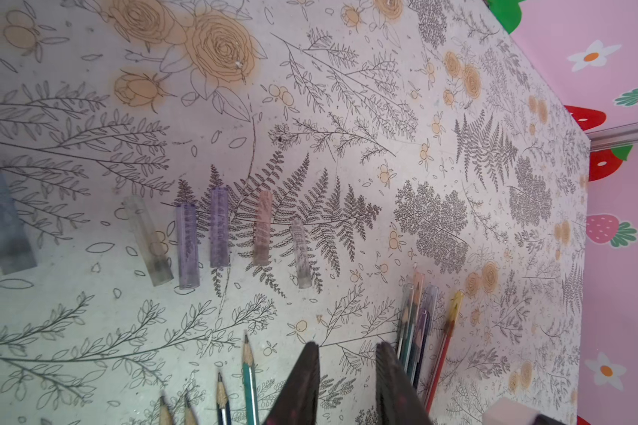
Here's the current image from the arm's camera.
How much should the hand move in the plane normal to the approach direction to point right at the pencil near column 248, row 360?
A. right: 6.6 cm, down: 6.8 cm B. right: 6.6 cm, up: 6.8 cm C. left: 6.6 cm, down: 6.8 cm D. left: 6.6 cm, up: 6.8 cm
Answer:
C
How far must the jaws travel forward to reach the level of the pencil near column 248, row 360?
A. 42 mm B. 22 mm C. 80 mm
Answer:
A
